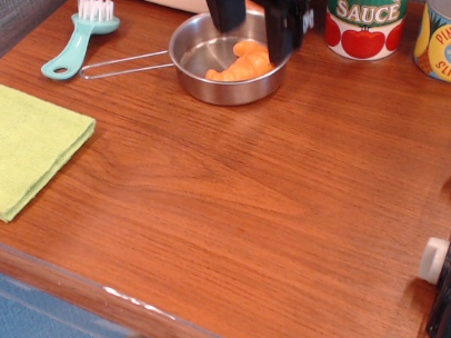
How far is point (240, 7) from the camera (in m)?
0.51
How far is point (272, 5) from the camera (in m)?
0.46
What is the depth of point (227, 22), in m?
0.51
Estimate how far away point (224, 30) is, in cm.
51.3
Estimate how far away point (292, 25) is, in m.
0.45
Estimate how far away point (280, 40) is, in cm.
45.9
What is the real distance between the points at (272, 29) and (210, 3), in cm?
6.4
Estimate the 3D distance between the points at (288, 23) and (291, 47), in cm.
3.6
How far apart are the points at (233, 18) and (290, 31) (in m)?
0.07
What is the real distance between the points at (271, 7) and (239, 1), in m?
0.06
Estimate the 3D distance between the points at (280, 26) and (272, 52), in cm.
3.1
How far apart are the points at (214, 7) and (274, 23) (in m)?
0.06
